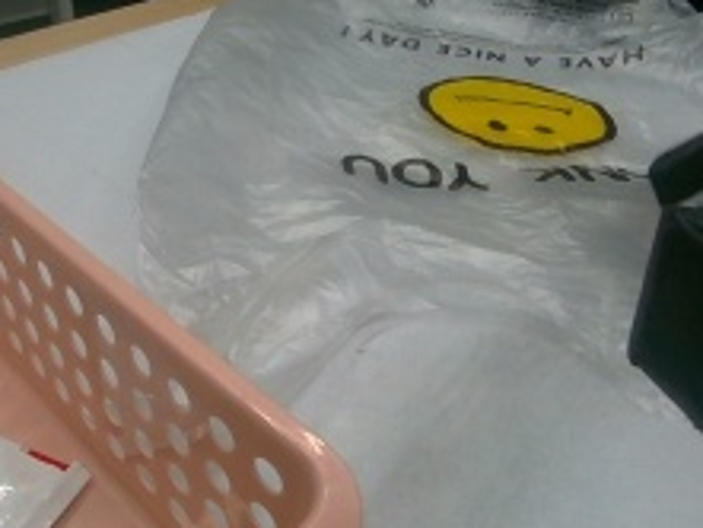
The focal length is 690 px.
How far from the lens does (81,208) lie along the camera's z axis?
0.325 meters

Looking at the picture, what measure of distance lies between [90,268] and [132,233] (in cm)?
15.1

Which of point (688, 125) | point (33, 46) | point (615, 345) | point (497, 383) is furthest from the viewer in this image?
point (33, 46)

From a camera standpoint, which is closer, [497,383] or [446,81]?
[497,383]

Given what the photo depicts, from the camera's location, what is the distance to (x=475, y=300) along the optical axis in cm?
30.5

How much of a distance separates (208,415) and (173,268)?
154 mm

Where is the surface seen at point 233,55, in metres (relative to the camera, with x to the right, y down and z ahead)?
(-0.072, -0.127, 0.415)

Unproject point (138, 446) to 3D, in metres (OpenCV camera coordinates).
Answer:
(-0.060, 0.052, 0.187)

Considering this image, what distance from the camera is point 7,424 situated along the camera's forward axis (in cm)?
22.1

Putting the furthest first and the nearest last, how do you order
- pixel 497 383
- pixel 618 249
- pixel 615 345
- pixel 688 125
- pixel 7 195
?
pixel 688 125 > pixel 618 249 > pixel 615 345 > pixel 497 383 > pixel 7 195

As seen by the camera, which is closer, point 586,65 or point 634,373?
point 634,373

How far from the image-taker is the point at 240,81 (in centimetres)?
41.0

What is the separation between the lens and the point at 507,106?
0.453m

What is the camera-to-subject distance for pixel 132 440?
0.188m

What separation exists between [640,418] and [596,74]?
30.7cm

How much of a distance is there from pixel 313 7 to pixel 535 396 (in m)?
0.320

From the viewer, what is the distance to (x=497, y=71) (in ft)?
1.593

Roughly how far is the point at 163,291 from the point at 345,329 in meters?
0.078

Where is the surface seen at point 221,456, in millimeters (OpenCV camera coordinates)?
(-30, 45, 156)

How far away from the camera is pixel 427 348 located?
0.913 ft

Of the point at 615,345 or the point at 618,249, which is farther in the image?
the point at 618,249

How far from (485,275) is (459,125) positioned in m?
0.139

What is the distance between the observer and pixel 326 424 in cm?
24.1
